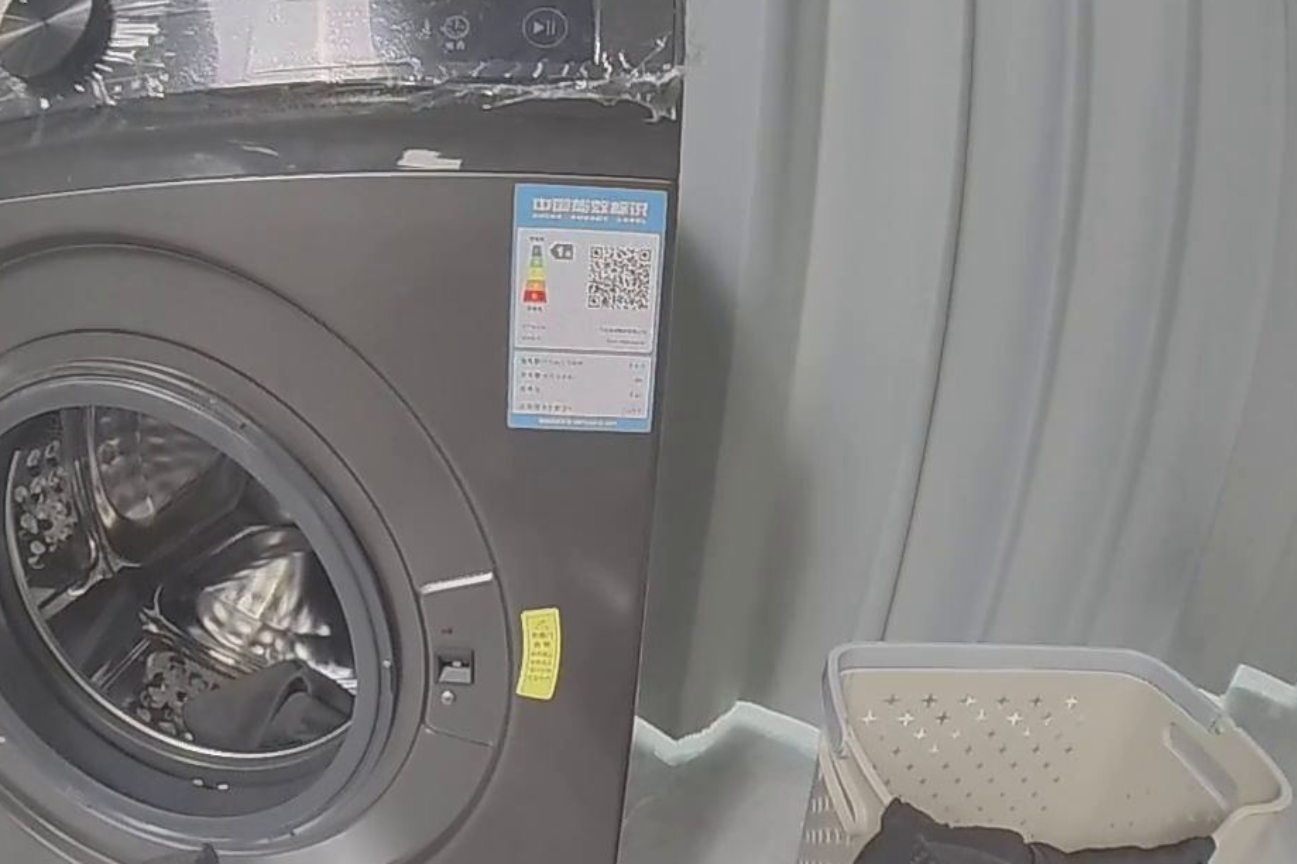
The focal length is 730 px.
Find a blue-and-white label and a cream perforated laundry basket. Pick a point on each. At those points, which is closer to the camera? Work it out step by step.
Blue-and-white label: pixel (582, 244), depth ≈ 31.2 cm
Cream perforated laundry basket: pixel (1080, 750), depth ≈ 63.9 cm
Comparison: 31.2 < 63.9
Closer to the camera: blue-and-white label
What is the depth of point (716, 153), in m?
0.787
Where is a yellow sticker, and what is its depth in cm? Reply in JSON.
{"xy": [535, 682], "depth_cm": 38.4}
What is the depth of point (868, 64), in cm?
77.7
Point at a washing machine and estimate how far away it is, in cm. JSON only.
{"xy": [215, 298], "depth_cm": 33.1}
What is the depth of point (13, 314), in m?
0.338
